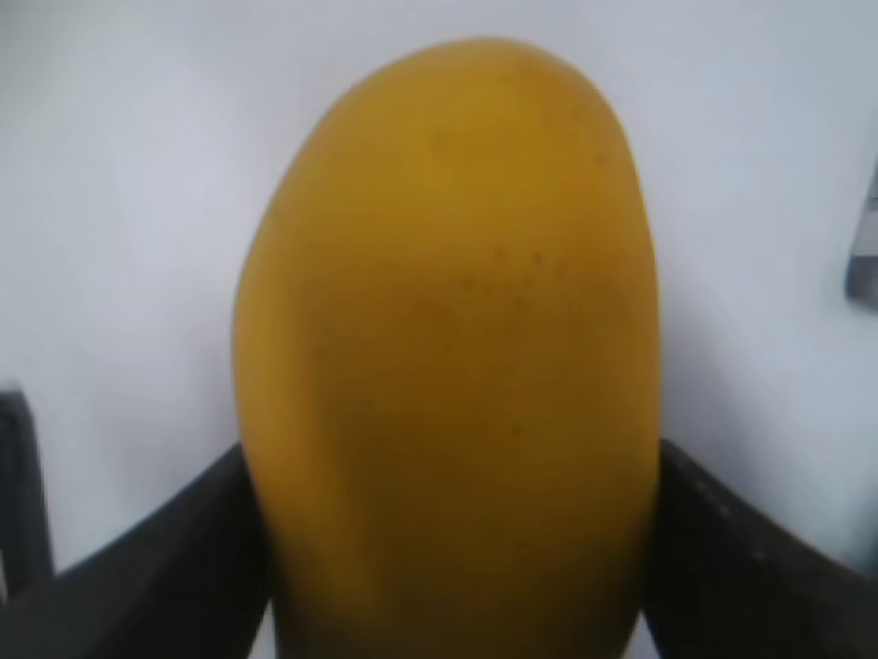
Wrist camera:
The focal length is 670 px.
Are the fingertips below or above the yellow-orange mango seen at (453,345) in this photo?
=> below
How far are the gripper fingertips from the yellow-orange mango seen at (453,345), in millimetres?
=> about 46 millimetres
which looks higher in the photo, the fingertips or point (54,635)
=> the fingertips
